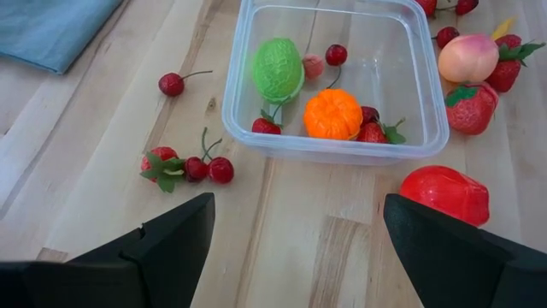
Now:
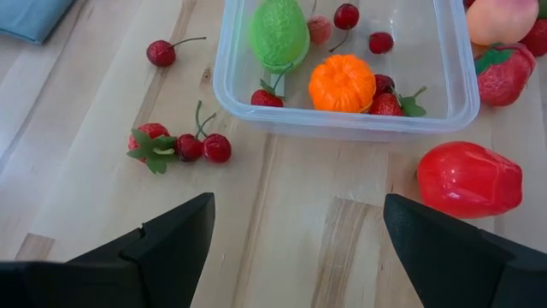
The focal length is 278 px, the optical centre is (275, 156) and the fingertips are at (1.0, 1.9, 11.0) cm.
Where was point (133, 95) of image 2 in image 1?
[144, 121]
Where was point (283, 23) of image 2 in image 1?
[281, 61]
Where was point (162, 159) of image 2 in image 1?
[171, 179]
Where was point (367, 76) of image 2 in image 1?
[355, 108]
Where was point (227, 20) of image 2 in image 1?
[234, 59]
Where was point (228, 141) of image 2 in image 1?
[231, 164]
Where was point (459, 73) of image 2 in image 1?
[431, 106]
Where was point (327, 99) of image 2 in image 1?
[320, 127]
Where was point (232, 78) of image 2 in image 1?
[237, 107]
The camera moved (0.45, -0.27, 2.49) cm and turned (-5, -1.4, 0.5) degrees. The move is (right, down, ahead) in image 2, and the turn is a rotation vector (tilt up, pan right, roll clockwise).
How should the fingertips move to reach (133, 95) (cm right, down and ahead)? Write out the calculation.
Match in image 1: (144, 121)
Lens distortion: small
Corrected for the turn = (144, 121) rotated by (5, 1.4, -0.5) degrees = (150, 98)
Disparity in x = 150 - 133 = 17 px
Pixels from centre = 150 - 275 = -125 px
Depth = (focal length * move right - pixels from centre * move ahead) / disparity = (278 * 0.45 - (-125) * 2.49) / 17 = (125.1 - (-311.25)) / 17 = 436.35 / 17 = 25.7 cm
Right of the camera ~ -13.4 cm
Down from the camera ~ -5.7 cm
Offset = (right, down, depth) - fingertips = (-13.4, -5.7, 25.7) - (1.0, 1.9, 11.0) = (-14.4, -7.6, 14.7) cm
Between the fingers? no
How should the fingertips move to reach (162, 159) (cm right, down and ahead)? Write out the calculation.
Match in image 1: (171, 179)
Lens distortion: small
Corrected for the turn = (171, 179) rotated by (5, 1.4, -0.5) degrees = (179, 155)
Disparity in x = 179 - 162 = 17 px
Pixels from centre = 179 - 275 = -96 px
Depth = (focal length * move right - pixels from centre * move ahead) / disparity = (278 * 0.45 - (-96) * 2.49) / 17 = (125.1 - (-239.04)) / 17 = 364.14 / 17 = 21.4 cm
Right of the camera = (x - centre x) * depth / focal length = (162 - 275) * 21.4 / 278 = -8.7 cm
Down from the camera = (y - centre y) * depth / focal length = (159 - 156) * 21.4 / 278 = 0.2 cm
Offset = (right, down, depth) - fingertips = (-8.7, 0.2, 21.4) - (1.0, 1.9, 11.0) = (-9.7, -1.7, 10.4) cm
Between the fingers? no
